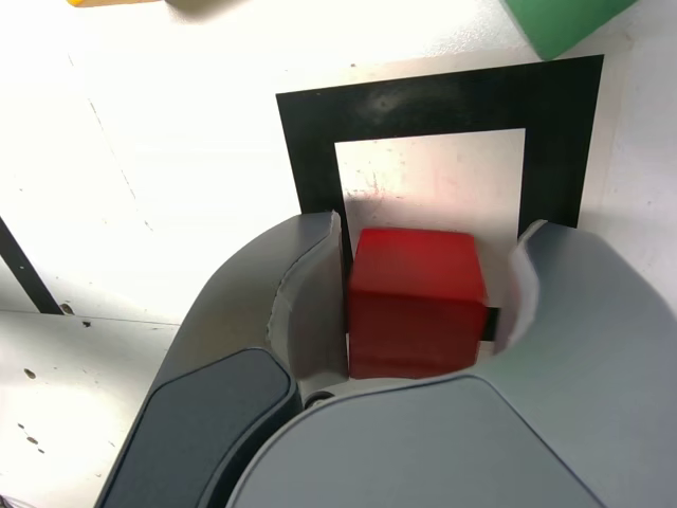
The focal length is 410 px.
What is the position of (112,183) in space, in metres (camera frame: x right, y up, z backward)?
(-0.098, 0.031, -0.181)

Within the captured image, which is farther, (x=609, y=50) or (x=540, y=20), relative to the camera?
(x=609, y=50)

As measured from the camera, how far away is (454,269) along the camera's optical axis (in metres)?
0.127

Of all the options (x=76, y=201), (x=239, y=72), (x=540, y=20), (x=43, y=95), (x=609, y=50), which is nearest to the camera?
(x=540, y=20)

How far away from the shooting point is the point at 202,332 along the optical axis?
0.081 m

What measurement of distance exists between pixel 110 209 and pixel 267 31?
0.113 m

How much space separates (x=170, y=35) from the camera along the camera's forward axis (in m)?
0.139

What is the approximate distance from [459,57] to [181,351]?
108 millimetres

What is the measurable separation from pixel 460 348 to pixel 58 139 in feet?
0.599

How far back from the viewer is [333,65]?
130 mm

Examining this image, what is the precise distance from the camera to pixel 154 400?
69mm

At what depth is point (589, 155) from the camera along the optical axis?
0.124 metres

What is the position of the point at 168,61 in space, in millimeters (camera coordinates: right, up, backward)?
(-59, 68, -144)

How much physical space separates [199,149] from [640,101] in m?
0.145

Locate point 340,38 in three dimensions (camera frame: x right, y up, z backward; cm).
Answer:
(0.1, 6.6, -12.5)

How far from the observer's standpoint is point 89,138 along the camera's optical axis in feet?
0.561

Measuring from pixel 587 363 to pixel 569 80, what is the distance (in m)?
0.088

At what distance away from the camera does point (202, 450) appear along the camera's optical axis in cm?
6.0

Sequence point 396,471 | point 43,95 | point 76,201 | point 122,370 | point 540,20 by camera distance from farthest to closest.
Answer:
1. point 122,370
2. point 76,201
3. point 43,95
4. point 540,20
5. point 396,471

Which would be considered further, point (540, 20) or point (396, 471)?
point (540, 20)

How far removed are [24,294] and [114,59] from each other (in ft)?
0.570

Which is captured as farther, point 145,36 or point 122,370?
point 122,370

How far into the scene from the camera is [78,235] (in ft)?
0.675
